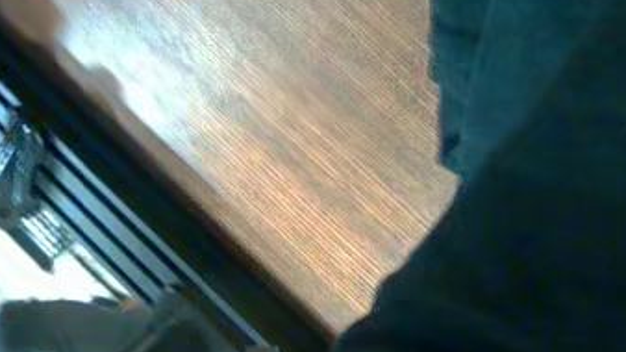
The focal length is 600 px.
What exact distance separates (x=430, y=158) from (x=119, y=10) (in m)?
0.13

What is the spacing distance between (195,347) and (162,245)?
46 mm

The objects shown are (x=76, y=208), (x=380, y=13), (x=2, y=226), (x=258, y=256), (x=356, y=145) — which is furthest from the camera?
(x=2, y=226)

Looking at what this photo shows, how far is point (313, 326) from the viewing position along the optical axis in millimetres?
257

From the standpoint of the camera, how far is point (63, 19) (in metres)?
0.25

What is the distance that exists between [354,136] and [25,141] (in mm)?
159

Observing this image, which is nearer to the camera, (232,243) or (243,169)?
(243,169)

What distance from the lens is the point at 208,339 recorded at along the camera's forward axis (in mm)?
262

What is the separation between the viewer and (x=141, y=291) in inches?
11.45

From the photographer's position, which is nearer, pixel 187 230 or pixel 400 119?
pixel 400 119

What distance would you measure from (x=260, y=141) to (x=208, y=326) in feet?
0.31

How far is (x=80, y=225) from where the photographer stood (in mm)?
293

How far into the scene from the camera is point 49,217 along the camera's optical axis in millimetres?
309

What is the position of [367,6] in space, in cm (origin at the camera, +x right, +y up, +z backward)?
(1.5, 4.7, -16.5)

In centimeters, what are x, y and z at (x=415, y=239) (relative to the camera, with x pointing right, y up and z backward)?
(3.4, -2.1, -19.9)

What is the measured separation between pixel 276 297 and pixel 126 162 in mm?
89

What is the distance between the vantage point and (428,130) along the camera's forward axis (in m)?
0.17

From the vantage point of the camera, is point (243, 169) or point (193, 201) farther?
point (193, 201)

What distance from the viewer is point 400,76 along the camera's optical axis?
17.1 centimetres

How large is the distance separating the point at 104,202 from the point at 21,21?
9.0 cm

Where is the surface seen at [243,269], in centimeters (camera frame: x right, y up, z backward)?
(-3.0, -4.0, -26.2)

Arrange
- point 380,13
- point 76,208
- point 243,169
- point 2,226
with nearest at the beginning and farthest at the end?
point 380,13 < point 243,169 < point 76,208 < point 2,226

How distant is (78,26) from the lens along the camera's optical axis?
0.24m
